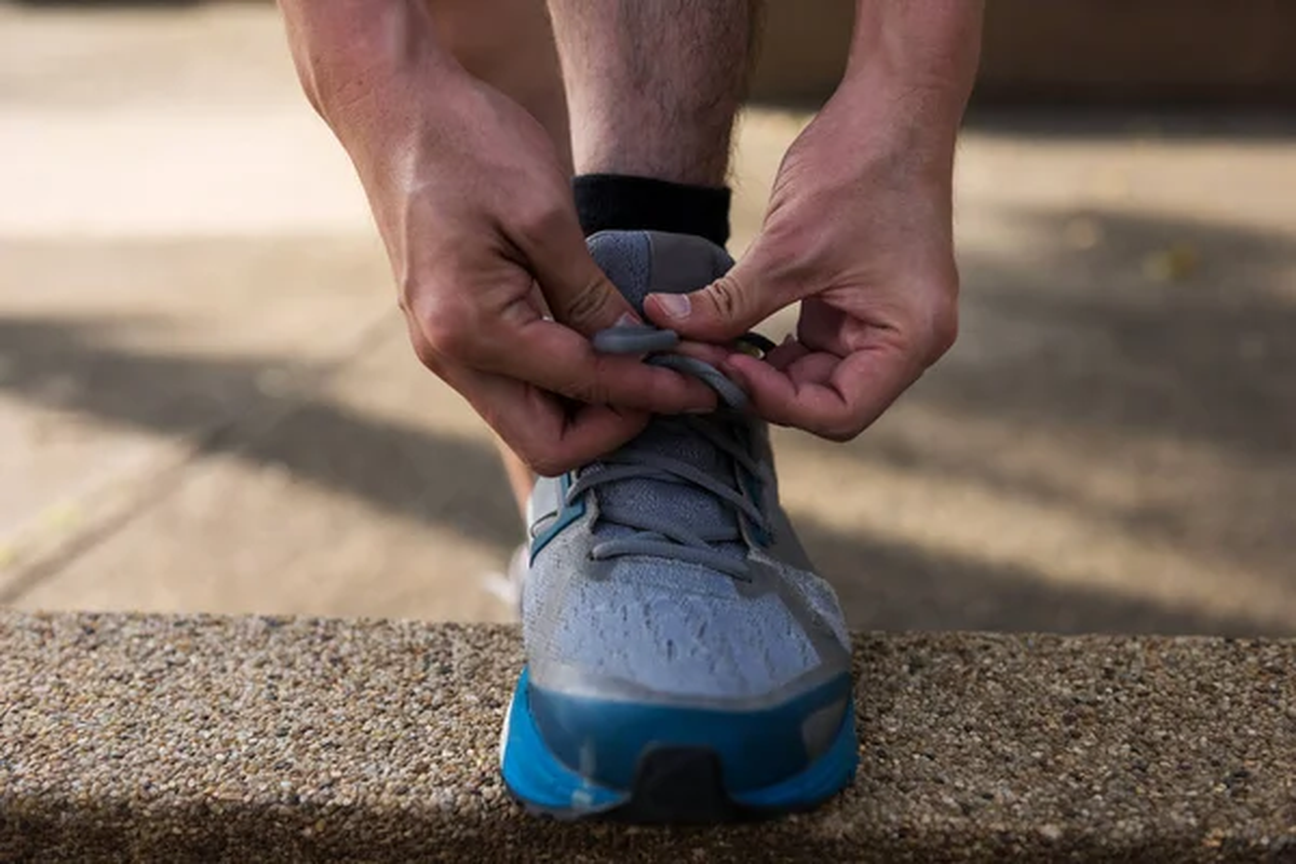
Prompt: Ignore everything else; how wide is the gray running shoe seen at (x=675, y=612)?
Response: 10.7 cm.

